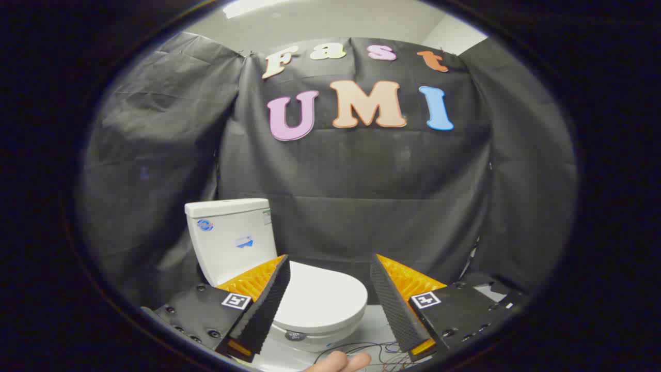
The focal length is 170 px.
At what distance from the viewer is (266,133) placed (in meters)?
0.793

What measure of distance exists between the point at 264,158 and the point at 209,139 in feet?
1.167

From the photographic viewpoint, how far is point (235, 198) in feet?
2.704

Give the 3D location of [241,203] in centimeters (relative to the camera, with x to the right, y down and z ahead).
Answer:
(-33.7, 4.6, 54.8)

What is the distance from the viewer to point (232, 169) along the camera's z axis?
812 millimetres

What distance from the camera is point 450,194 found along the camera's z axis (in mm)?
711

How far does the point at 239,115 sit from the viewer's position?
78.7 centimetres

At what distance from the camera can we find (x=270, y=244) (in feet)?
2.170

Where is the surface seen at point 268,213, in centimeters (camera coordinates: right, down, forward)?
(-27.7, 9.8, 67.3)

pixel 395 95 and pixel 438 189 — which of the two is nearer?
pixel 395 95

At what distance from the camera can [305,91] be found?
700 millimetres

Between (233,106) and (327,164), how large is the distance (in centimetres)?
74.9

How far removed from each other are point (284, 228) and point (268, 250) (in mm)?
190

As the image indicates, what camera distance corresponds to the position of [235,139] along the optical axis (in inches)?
31.40

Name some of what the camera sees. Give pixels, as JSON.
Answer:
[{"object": "white lid", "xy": [320, 299]}, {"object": "small dark round badge", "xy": [295, 336]}]

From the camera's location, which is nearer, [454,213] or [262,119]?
[454,213]

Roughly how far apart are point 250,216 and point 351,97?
0.729 meters
